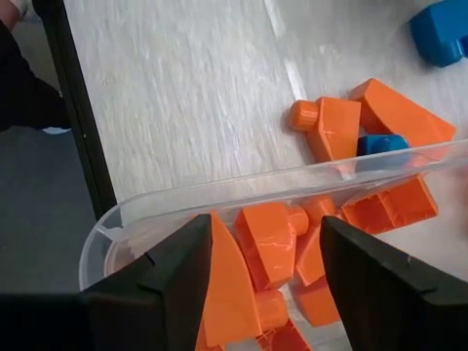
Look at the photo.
**A hand sweeping in sideways from the right side of the frame would come level with which one first, the blue block located at 449,27 or the sloped orange block located at 231,318?
1) the sloped orange block 2) the blue block**
2) the blue block

**Should a rope on the blue block located at 449,27 be pulled rightwards to centre it in the frame?
1) no 2) yes**
1) no

